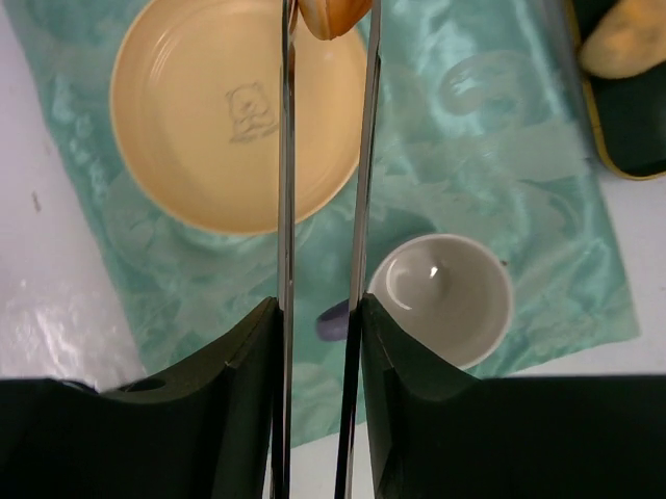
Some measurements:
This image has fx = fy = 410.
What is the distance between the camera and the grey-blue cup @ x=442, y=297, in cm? I'd estimate 31.3 cm.
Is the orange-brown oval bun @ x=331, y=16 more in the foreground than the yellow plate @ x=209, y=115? Yes
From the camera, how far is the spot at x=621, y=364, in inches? 13.0 in.
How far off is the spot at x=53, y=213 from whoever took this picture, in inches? Its depth is about 13.6 in.
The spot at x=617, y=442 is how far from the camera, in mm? 30 mm.
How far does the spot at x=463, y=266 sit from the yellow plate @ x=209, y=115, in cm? I get 22.6 cm.
